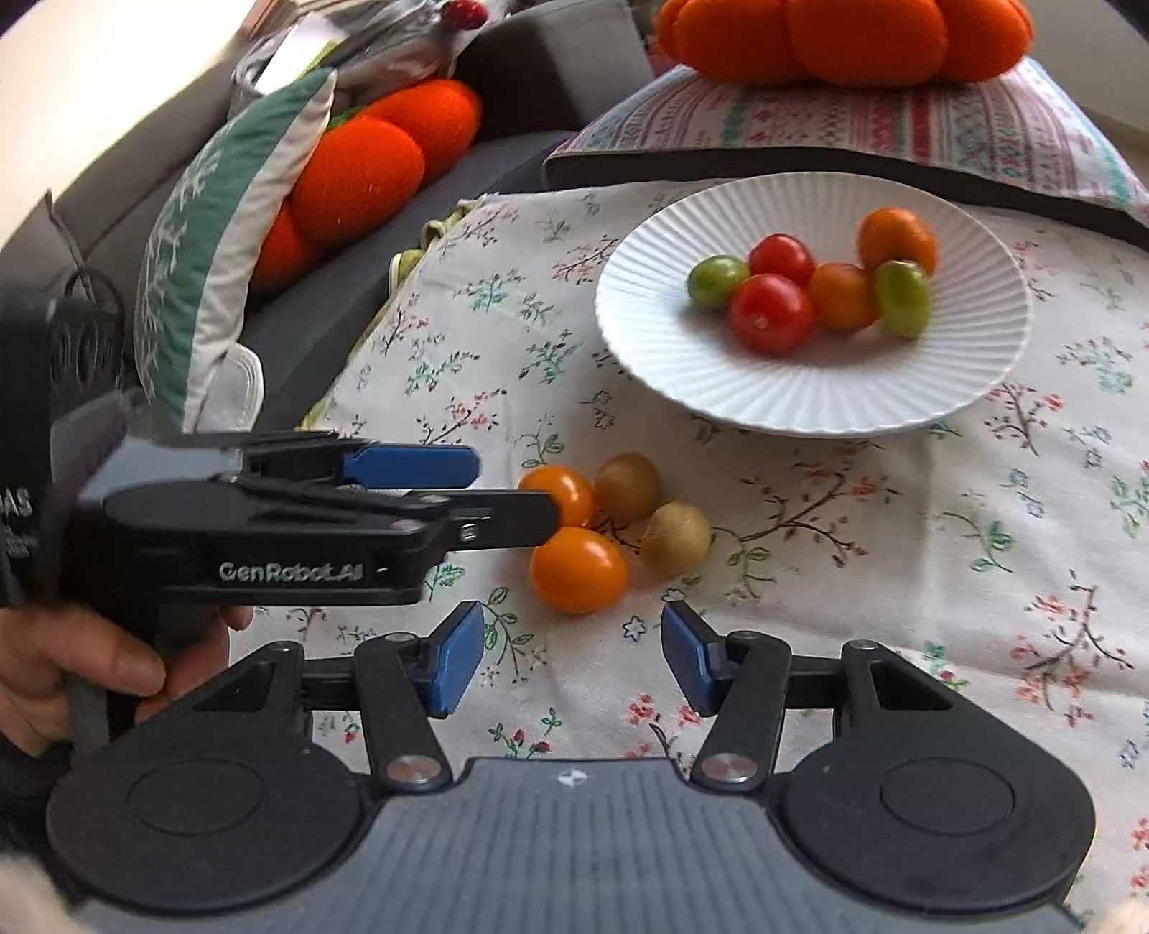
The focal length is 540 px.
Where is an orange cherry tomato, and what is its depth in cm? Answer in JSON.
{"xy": [580, 572], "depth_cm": 18.9}
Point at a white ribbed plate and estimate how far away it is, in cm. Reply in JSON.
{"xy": [863, 384], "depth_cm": 19.3}
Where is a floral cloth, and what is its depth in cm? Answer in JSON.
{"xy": [979, 543], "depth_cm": 15.3}
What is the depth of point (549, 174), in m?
0.45
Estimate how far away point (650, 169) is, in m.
0.39
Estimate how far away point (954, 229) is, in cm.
20.1
